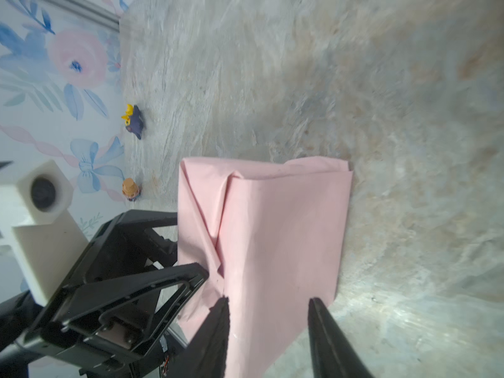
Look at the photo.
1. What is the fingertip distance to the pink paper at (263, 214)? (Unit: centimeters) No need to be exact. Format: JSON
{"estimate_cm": 5}
